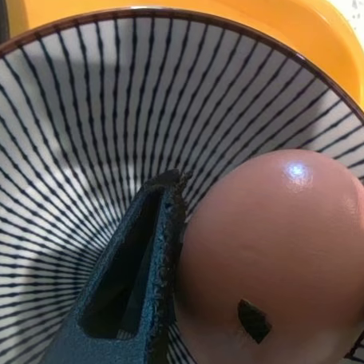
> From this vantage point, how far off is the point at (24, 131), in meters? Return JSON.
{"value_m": 0.122}
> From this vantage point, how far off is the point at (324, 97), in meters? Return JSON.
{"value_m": 0.121}
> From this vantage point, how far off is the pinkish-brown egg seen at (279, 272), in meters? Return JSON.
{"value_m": 0.093}
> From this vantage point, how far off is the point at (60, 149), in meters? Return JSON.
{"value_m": 0.131}
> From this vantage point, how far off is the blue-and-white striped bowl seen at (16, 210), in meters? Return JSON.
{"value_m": 0.128}
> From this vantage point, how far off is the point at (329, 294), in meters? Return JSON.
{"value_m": 0.093}
